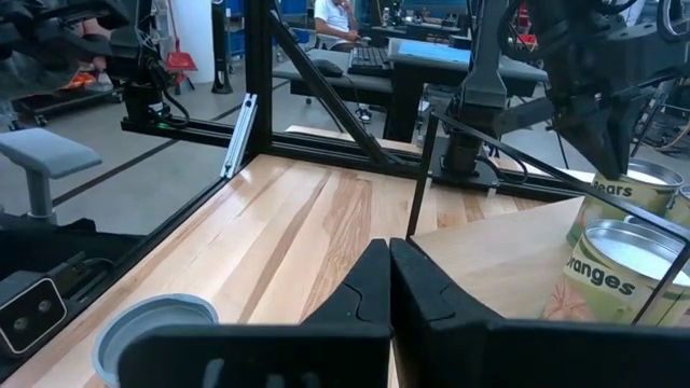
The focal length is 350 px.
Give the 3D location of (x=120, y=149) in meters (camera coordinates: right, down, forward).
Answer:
(-1.698, -0.341, 2.565)

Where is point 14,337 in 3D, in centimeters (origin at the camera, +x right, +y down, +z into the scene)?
(-24.4, 10.4, 25.3)

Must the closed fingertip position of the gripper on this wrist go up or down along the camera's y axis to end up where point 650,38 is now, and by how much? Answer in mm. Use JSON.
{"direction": "up", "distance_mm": 146}

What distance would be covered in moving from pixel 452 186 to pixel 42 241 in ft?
1.877

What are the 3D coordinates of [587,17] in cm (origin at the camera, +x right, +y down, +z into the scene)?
(21.3, -15.9, 31.0)

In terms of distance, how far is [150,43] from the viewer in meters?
0.614

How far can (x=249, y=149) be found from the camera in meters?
0.622

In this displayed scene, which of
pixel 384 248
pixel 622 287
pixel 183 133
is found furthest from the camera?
pixel 183 133

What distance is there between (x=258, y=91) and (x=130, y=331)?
0.464 meters

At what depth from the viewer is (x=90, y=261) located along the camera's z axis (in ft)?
1.072

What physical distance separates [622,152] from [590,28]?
11.8 cm

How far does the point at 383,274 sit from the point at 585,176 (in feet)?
2.456

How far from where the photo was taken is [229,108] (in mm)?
3422

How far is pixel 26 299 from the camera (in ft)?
0.847

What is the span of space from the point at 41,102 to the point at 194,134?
131.68 inches

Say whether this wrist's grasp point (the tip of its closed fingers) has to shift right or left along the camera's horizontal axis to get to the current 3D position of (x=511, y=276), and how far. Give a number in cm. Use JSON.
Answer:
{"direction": "right", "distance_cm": 14.7}

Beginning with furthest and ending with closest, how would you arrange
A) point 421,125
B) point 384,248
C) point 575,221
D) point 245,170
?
point 421,125, point 245,170, point 575,221, point 384,248

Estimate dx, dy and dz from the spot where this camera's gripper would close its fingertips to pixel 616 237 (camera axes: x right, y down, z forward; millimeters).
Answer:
(170, 10, 126)

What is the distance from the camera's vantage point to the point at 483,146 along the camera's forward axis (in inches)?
25.03

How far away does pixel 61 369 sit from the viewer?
26.2 centimetres

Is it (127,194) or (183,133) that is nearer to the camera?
(183,133)

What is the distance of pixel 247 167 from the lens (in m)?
0.597

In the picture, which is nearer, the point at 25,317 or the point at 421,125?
the point at 25,317

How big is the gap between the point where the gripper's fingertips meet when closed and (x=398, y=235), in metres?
0.360

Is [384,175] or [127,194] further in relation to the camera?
[127,194]

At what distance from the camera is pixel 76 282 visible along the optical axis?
0.308 m

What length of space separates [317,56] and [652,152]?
399.4 centimetres
